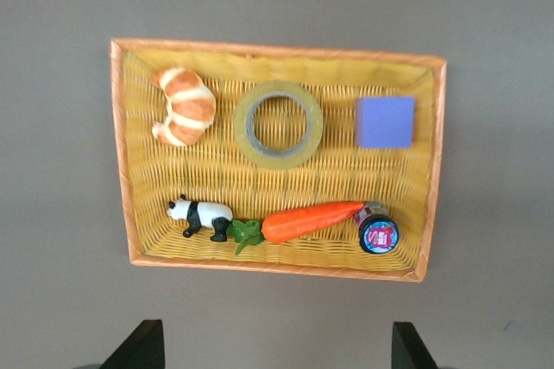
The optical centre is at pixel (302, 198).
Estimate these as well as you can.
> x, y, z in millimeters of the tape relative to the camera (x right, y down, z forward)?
(-41, -50, 491)
